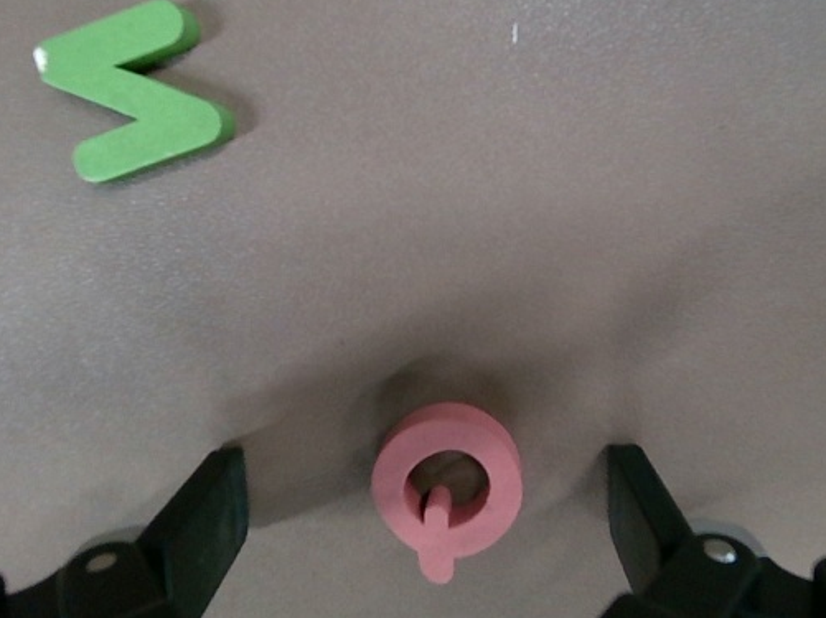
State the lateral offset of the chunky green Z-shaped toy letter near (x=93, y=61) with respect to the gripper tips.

6 centimetres to the left

